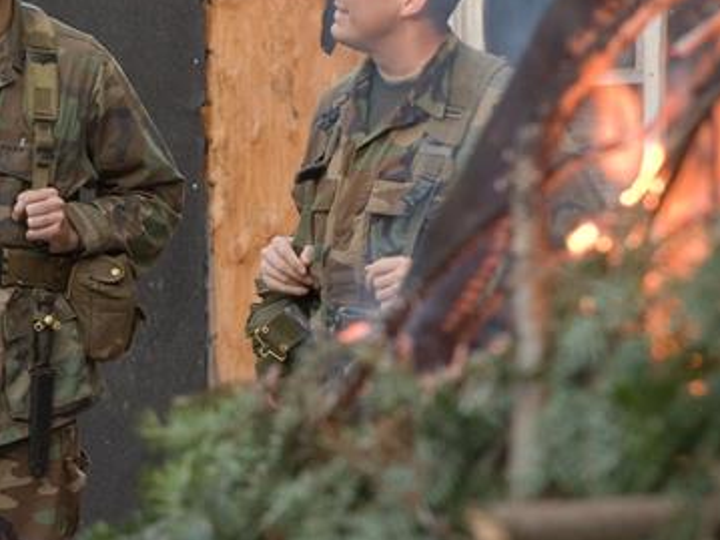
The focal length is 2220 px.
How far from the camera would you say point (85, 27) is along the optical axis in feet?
28.8

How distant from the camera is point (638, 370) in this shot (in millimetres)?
2050

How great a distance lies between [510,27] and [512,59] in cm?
42

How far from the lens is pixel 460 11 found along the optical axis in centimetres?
753

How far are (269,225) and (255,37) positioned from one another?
71cm

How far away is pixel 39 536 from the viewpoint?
5018 mm

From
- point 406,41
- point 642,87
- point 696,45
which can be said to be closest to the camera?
point 696,45

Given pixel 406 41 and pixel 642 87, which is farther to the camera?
pixel 642 87

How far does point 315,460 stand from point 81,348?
287cm

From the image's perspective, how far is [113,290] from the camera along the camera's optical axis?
5.22 metres

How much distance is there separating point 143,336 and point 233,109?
3.14 feet

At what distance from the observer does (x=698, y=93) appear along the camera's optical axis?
96.2 inches

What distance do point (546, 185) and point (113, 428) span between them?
656cm

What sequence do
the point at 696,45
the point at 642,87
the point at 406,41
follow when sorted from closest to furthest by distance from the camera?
1. the point at 696,45
2. the point at 406,41
3. the point at 642,87

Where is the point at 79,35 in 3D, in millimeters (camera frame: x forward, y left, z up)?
(5367, 680, 570)

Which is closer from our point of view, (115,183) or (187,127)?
(115,183)

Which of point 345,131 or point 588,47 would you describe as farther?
point 345,131

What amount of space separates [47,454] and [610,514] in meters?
3.20

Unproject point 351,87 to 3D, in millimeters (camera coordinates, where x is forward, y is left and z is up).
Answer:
(5341, 20, 436)

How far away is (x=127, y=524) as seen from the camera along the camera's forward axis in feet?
8.11

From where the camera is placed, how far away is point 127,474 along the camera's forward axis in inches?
340

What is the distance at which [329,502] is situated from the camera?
2.23 meters

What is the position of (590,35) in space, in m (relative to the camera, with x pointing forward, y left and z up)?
(2.41, -0.24, 0.25)
